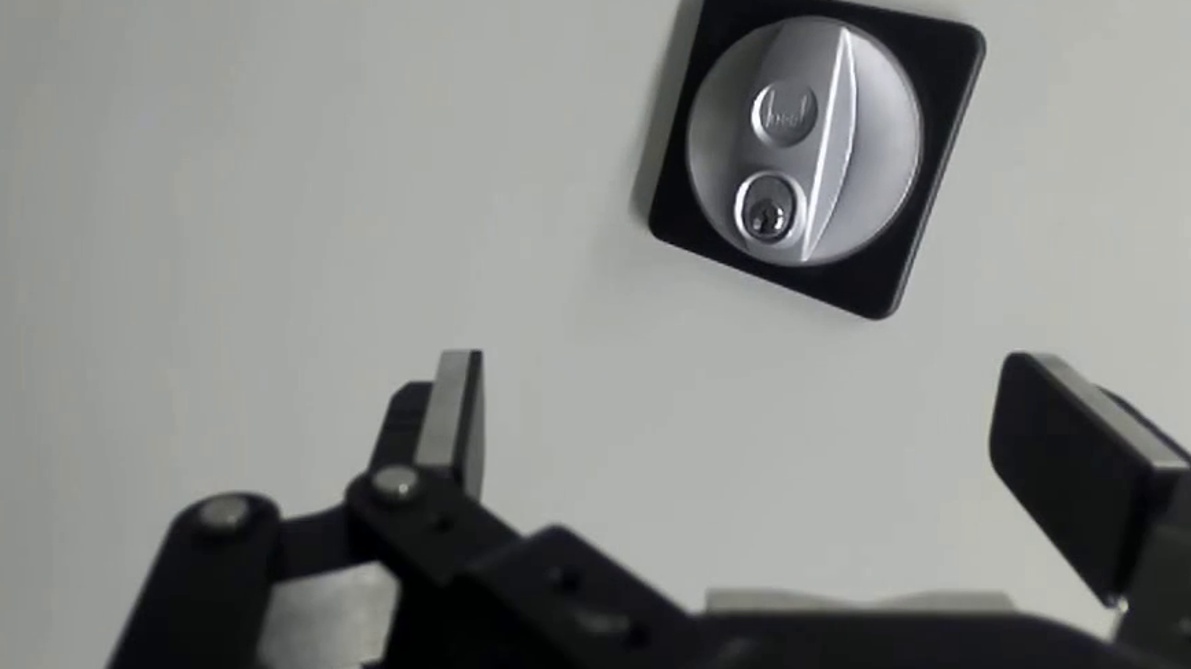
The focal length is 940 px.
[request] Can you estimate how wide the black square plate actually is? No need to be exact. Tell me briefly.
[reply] Looks like 91 millimeters.
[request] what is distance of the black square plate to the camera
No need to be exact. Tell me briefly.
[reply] It's 277 millimeters away.
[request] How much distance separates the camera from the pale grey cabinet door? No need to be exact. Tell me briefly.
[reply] Somewhere near 464 millimeters.
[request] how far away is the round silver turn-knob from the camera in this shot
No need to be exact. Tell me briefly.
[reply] Its depth is about 287 millimeters.
